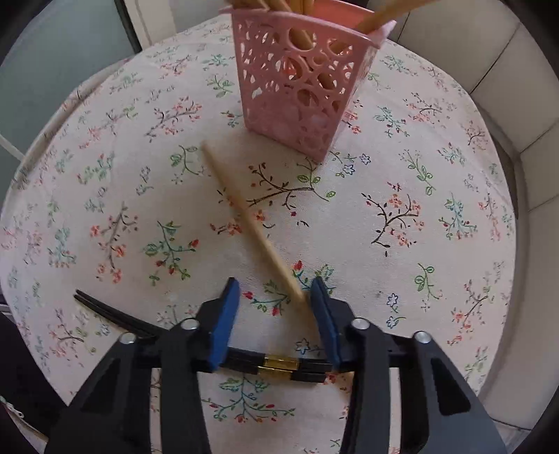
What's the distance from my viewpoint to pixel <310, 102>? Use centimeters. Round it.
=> About 10 centimeters.
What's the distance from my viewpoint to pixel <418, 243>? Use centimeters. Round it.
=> About 13 centimeters.
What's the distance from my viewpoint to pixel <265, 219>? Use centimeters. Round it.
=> About 14 centimeters.
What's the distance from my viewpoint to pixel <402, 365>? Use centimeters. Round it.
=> About 6 centimeters.
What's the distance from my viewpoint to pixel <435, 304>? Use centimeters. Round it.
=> About 12 centimeters.
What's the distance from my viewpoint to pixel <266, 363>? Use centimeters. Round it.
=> About 11 centimeters.
